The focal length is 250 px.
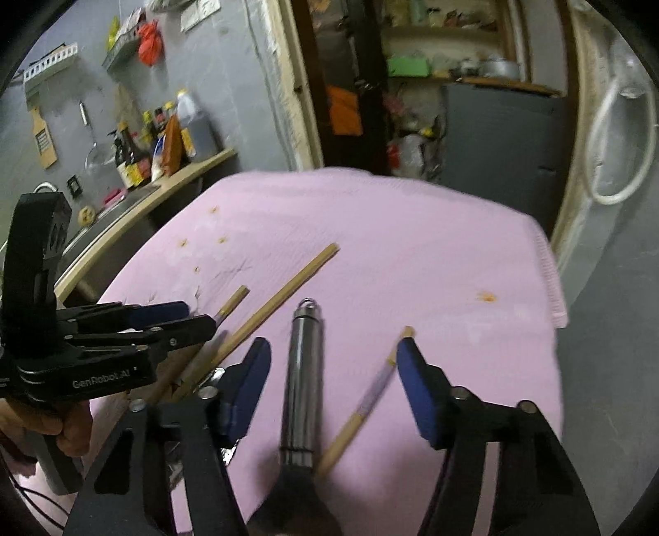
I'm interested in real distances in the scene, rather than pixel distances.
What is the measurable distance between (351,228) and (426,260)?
0.079m

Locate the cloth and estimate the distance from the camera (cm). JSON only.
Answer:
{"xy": [412, 247], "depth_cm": 20.7}

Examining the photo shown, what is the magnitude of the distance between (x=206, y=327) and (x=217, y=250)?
12.4 centimetres

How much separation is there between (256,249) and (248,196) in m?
0.116

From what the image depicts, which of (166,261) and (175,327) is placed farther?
(166,261)

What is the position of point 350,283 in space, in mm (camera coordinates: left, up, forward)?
(-14, -4, 191)

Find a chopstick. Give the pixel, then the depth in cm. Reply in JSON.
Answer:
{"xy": [363, 407], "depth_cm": 12.5}

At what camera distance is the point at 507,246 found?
189mm

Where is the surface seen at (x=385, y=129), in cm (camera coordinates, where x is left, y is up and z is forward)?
(-29.3, 80.5, 118.6)

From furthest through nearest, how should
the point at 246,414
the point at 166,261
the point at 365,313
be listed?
the point at 166,261, the point at 365,313, the point at 246,414

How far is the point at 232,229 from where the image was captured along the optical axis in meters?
0.273

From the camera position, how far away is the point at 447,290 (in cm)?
17.1

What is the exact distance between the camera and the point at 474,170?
0.721m

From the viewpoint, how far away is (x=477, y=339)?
0.139 metres

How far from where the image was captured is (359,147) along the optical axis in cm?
125.1

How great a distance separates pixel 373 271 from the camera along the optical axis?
7.66 inches

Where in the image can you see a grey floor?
(609, 330)

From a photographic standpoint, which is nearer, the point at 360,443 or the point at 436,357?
the point at 360,443

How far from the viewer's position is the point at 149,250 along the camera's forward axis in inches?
11.06

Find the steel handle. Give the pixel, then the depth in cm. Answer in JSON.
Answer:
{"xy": [302, 371], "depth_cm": 13.9}

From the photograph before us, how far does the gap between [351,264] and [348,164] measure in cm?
129.7
